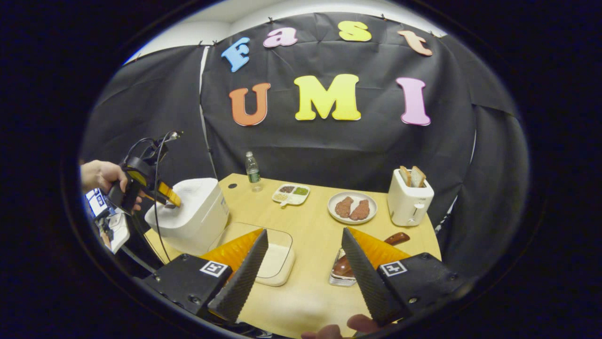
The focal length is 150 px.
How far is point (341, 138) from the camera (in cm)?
79.1
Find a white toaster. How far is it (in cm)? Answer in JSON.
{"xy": [408, 199], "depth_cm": 40.4}
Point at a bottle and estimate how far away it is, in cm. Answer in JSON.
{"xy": [251, 165], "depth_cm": 72.2}
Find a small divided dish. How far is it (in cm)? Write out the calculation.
Pixel: (291, 193)
Opposite edges: (273, 194), (307, 194)
Apparent size = 307 - 273 = 34 px
Physical size: about 17.4 cm
Distance = focal length * physical size / apparent size = 150 * 17.4 / 34 = 76.8 cm
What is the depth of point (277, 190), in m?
0.776
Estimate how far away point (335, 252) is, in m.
0.407
